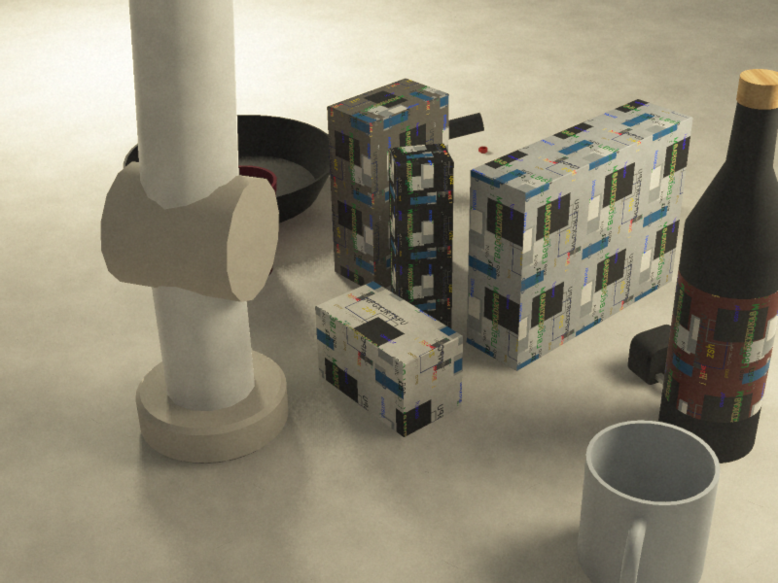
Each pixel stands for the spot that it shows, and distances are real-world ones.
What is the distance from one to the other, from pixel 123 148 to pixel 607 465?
0.834 meters

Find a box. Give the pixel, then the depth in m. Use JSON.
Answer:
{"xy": [422, 227], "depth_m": 0.958}

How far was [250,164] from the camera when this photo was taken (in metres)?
1.361

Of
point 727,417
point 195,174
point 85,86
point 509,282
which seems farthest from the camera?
point 85,86

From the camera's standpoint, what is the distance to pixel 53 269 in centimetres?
116.4

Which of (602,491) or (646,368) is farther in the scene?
(646,368)

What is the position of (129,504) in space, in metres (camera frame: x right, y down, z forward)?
(-0.194, 0.160, 0.860)

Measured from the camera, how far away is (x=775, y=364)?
100.0 centimetres

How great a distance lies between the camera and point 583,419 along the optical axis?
0.939 meters

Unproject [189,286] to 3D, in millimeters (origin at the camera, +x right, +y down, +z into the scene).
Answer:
(-145, -4, 832)

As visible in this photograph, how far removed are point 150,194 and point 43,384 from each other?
0.869 ft

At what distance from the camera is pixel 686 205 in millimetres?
1261

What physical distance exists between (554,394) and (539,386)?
0.016m

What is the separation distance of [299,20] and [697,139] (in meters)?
0.713

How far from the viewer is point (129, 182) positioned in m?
0.831

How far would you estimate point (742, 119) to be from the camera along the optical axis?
0.772 metres

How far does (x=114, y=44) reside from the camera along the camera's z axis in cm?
174.9

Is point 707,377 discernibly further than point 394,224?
No
